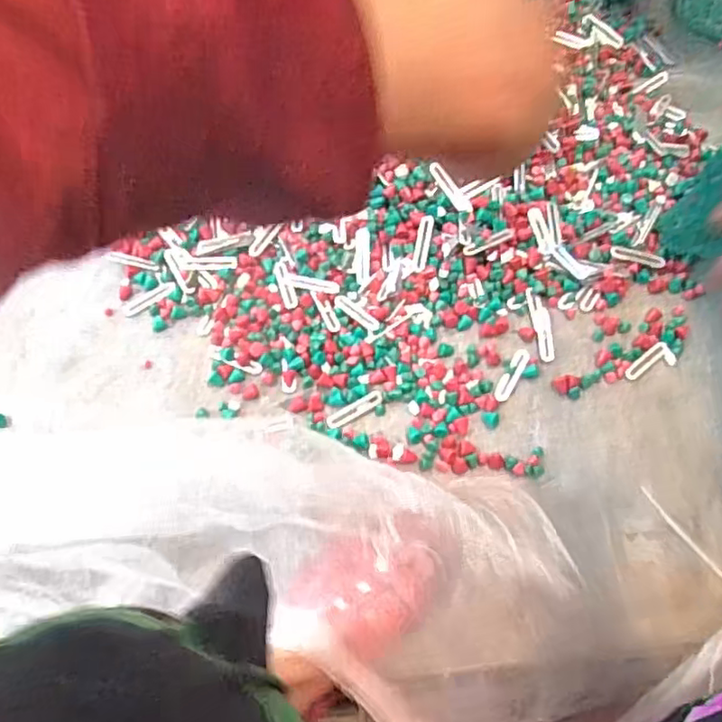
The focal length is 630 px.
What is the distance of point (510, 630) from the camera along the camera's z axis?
41.1cm

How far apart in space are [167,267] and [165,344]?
0.091m

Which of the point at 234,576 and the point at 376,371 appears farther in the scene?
the point at 376,371

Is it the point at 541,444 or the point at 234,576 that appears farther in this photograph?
the point at 541,444

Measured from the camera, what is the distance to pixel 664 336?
0.639 meters

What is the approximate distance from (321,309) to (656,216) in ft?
1.215

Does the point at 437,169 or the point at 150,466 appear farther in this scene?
the point at 437,169

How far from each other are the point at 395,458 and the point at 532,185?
0.328 metres

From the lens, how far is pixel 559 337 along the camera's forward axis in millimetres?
641

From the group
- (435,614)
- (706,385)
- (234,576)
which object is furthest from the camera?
(706,385)

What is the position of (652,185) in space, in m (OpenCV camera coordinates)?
(0.323, -0.194, 0.698)

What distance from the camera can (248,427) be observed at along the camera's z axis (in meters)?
0.606

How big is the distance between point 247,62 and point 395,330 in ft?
1.803

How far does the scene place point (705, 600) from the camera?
1.694 ft

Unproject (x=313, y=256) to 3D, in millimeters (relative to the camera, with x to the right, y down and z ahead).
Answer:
(-51, -112, 675)

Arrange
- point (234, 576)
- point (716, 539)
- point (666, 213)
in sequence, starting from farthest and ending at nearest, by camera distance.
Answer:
point (666, 213) → point (716, 539) → point (234, 576)

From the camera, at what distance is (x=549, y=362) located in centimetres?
62.8

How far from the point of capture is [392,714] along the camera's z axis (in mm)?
412

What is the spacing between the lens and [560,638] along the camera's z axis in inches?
17.09

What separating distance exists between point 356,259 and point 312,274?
0.050 meters

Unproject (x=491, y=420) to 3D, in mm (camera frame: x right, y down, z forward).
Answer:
(124, 56, 601)

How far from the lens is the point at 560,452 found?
1.925 feet

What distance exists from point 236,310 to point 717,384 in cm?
48.3
